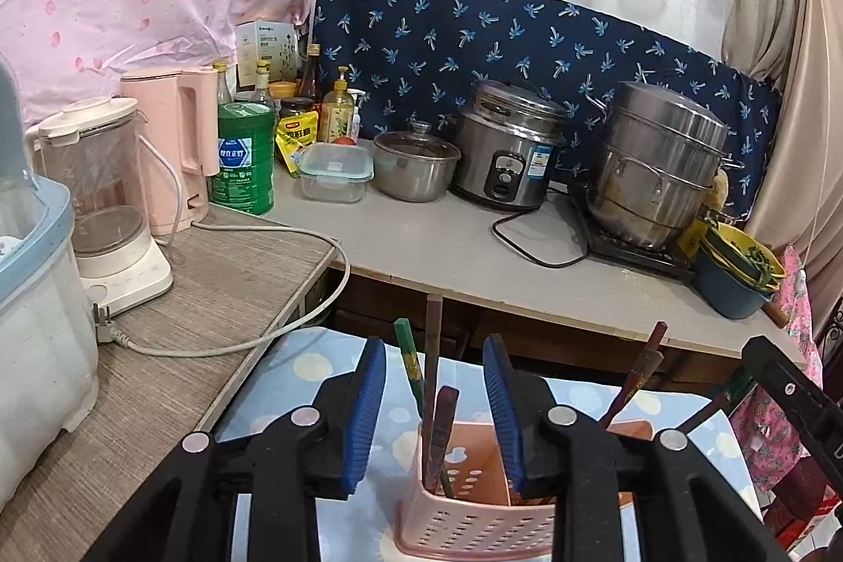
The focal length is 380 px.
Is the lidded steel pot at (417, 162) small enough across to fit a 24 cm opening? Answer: yes
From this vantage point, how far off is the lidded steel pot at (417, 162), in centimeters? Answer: 73.8 cm
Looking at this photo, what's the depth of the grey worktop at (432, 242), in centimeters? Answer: 65.7 cm
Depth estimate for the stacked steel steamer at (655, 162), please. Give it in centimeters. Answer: 61.7 cm
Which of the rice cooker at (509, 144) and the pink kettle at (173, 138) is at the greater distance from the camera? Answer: the rice cooker
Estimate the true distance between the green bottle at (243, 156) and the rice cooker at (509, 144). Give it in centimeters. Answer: 50.7 cm
